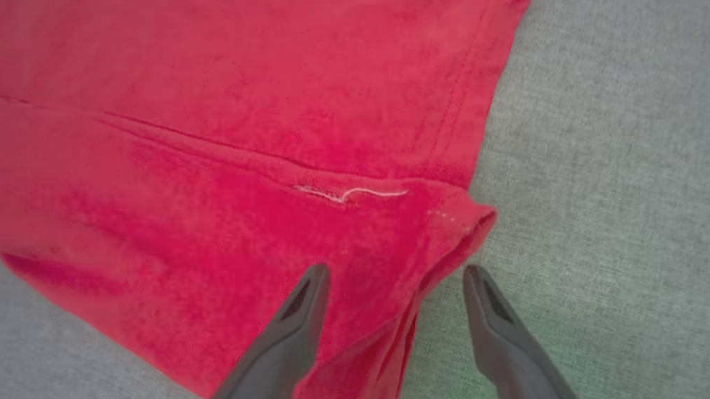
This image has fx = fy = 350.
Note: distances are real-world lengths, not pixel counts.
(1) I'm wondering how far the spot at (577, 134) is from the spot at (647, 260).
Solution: 0.056m.
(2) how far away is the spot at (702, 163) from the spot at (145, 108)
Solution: 0.243m.
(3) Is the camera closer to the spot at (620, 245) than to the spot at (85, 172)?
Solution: Yes.
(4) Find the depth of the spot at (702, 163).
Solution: 0.125m.
